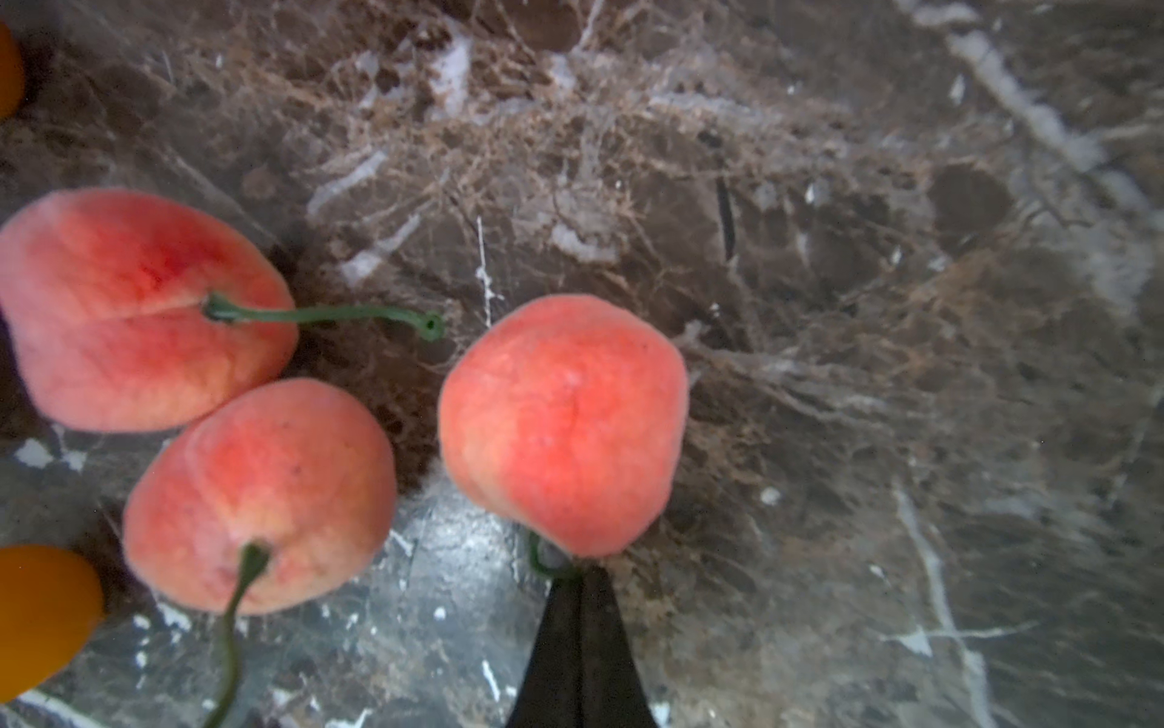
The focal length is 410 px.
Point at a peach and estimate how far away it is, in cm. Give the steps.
Location: (276, 474)
Opposite edges: (209, 416), (313, 598)
Apparent size = sqrt((313 - 209)**2 + (598 - 416)**2) = 210 px
Physical size ~ 3.6 cm
Distance from the camera = focal length * physical size / apparent size = 410 * 3.6 / 210 = 7.0 cm
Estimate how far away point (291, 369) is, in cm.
10.2
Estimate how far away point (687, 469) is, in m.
0.095
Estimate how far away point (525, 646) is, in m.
0.103
